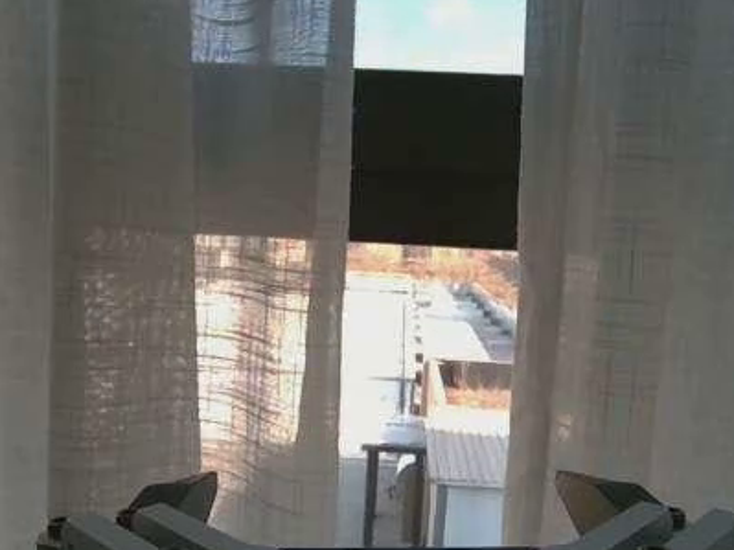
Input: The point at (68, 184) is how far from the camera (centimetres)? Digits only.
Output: 42.5
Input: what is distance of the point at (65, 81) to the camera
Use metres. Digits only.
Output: 0.427
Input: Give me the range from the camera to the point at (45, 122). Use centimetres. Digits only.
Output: 43.0
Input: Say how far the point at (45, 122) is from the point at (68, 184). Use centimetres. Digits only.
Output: 4.1
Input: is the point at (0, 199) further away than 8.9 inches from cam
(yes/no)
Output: Yes
